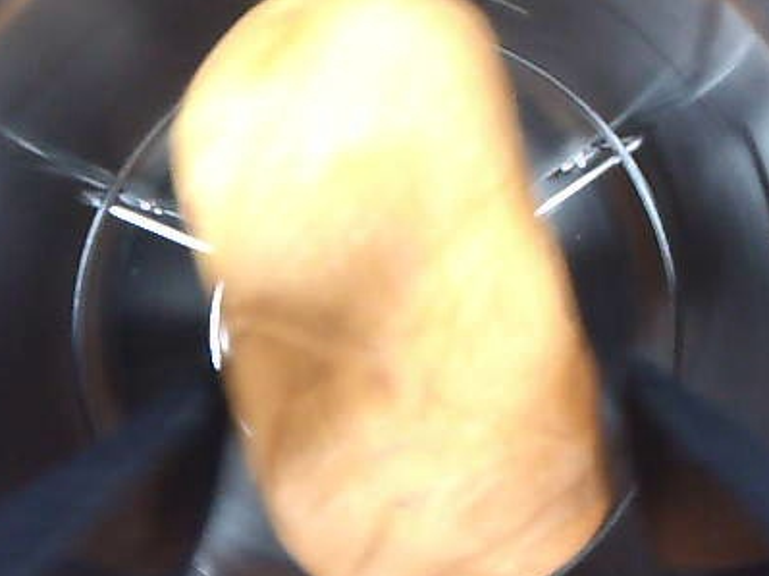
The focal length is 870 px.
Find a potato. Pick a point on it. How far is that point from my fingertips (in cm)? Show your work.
Where the fingertips would meet: at (432, 388), depth ≈ 12.3 cm
Potato: at (413, 390), depth ≈ 10.9 cm
Forward = object depth - fingertip depth = 10.9 - 12.3 = -1.4 cm
Right of the fingertips ≈ -0.3 cm
Down from the fingertips ≈ -0.3 cm
Distance = sqrt(forward^2 + right^2 + down^2) = sqrt((-1.4)^2 + (-0.3)^2 + (-0.3)^2) = 1.5 cm
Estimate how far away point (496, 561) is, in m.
0.113
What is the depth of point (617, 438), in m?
0.129
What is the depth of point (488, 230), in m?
0.111
